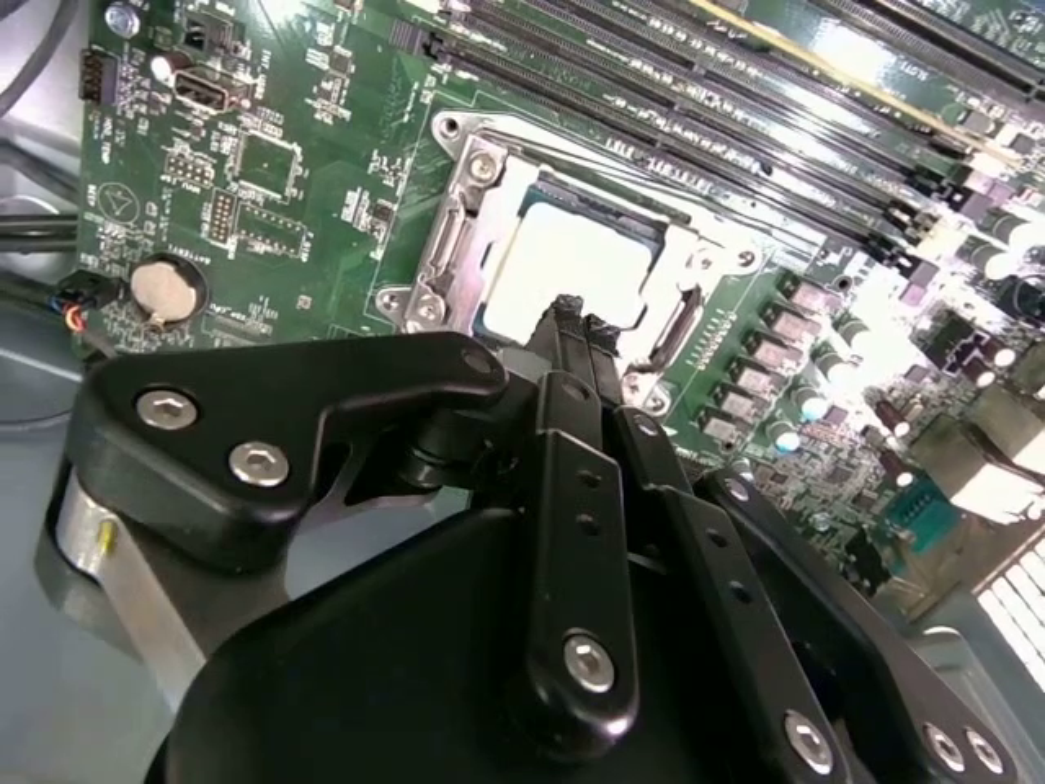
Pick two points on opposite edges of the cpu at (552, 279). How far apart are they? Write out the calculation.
Physical size ~ 4.3 cm
Edge pixels: (505, 261), (637, 313)
Apparent size = sqrt((637 - 505)**2 + (313 - 261)**2) = 142 px
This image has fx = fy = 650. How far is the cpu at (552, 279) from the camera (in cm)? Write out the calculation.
Distance = focal length * physical size / apparent size = 650 * 4.3 / 142 = 19.7 cm
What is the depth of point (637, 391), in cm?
21.3
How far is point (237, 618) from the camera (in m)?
0.066
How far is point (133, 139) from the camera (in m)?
0.182
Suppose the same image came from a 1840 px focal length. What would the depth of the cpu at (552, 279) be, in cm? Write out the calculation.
Distance = focal length * physical size / apparent size = 1840 * 4.3 / 142 = 55.7 cm
